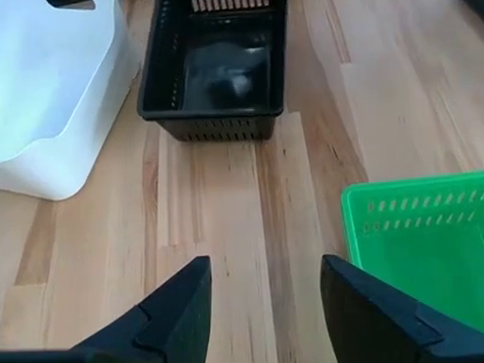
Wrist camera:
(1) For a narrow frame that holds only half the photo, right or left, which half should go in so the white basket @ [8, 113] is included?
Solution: left
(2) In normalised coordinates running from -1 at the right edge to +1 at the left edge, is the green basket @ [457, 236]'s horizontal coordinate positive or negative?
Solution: negative
